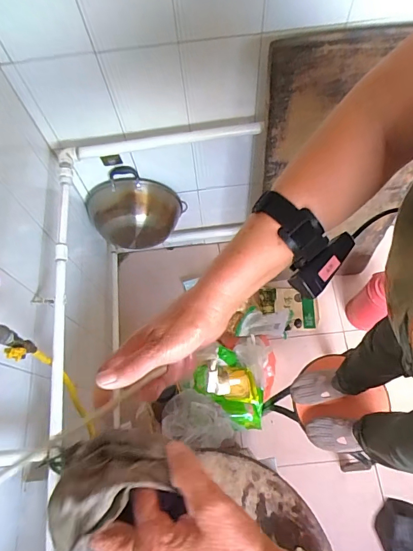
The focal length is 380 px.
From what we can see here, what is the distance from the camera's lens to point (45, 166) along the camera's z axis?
124.4 centimetres

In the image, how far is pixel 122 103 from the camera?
1118 millimetres

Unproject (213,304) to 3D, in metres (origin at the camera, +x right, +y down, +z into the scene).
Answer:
(0.006, 0.025, 0.337)

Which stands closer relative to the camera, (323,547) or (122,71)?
(323,547)

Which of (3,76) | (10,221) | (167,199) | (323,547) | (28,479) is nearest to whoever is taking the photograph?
(323,547)

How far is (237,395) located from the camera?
136.7cm

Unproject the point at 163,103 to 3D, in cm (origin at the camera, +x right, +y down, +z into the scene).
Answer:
(-12.9, -51.4, 114.7)

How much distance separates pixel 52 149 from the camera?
121.6 centimetres

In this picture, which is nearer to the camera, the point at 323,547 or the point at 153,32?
the point at 323,547

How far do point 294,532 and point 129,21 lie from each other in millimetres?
1125

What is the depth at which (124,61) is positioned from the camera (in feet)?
3.201

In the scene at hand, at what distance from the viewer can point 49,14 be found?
2.784 ft

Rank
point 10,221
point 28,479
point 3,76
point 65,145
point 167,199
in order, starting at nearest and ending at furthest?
point 28,479, point 3,76, point 10,221, point 65,145, point 167,199

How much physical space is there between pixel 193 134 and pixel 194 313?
0.900 meters

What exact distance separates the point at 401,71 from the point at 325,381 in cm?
99.7

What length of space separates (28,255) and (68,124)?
1.357 feet

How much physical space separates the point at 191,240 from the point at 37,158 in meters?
0.781

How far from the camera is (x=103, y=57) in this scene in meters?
0.956

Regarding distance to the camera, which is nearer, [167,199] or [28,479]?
[28,479]

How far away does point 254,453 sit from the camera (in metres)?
1.488

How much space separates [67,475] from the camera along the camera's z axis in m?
0.314

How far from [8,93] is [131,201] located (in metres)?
0.470

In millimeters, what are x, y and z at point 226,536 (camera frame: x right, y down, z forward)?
(13, 167, 247)
